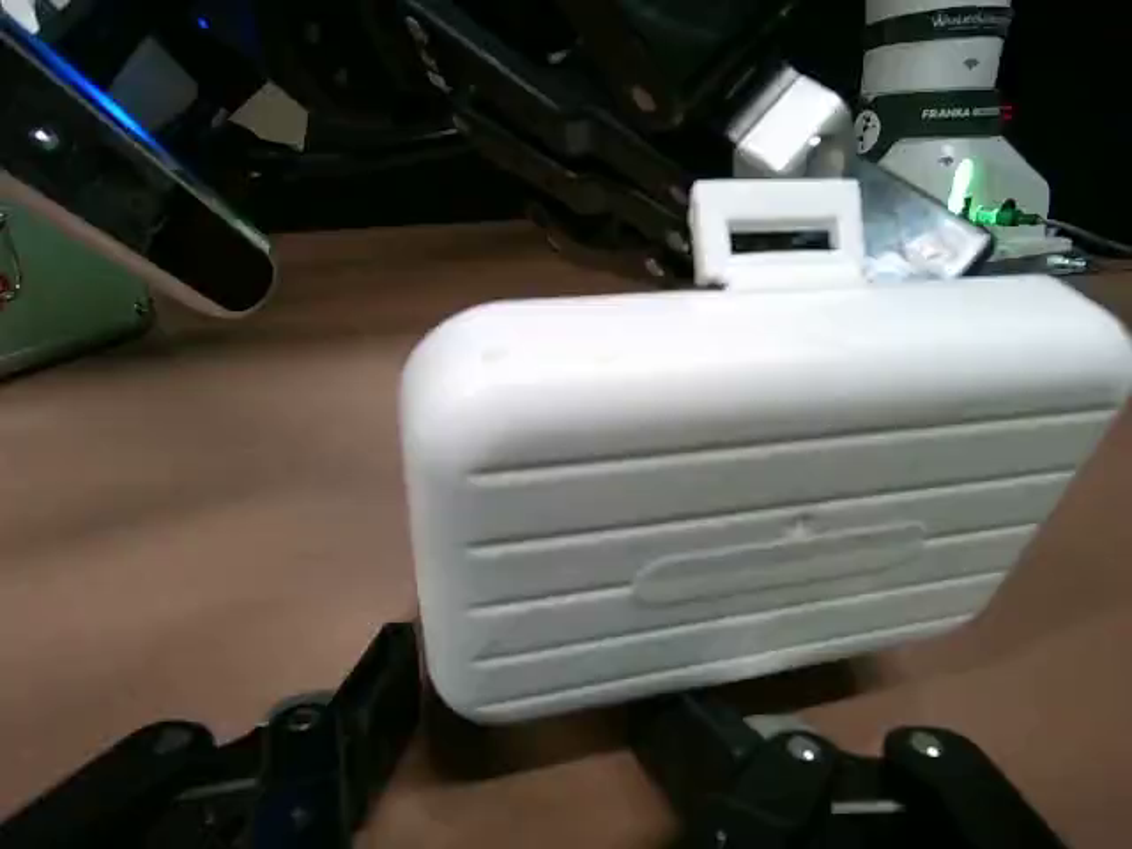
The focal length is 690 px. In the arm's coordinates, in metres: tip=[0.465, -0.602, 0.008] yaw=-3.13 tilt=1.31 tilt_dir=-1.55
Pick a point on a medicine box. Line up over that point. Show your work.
Medicine box: pixel (761, 497)
Spot straight below the gripper: (535, 682)
Gap right in the picture: about 0.036 m
Gap up in the picture: about -0.043 m (measured in the arm's xy plane; from this camera angle, the point appears above the landing spot)
Picture right, in the arm's axes = (cos(yaw), sin(yaw)) = (cos(-3.13), sin(-3.13)) = (-1.000, -0.012)
Picture up, in the arm's axes = (-sin(yaw), cos(yaw)) = (0.012, -1.000)
Move = gap right * picture right + gap up * picture up = 0.036 * (-1.000, -0.012) + (-0.043) * (0.012, -1.000) = (-0.037, 0.043) m
New position = tip + move = (0.465, -0.602) + (-0.037, 0.043) = (0.428, -0.559) m
Distance to move = sqrt((-0.037)^2 + 0.043^2) = 0.057 m
Lined up before moving (within 0.02 m)? 0.057 >= 0.02, so no
